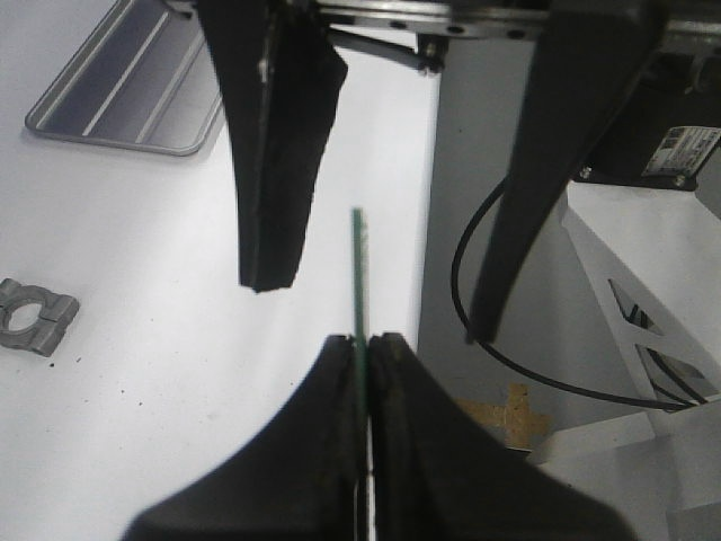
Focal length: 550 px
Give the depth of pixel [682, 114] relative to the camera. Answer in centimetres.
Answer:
38 cm
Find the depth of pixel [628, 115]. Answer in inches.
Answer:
15 in
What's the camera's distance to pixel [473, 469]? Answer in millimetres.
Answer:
68 mm
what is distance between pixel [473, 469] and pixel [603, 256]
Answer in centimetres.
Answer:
40 cm
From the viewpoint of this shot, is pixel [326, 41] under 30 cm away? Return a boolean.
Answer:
True
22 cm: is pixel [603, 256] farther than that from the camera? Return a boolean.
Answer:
True
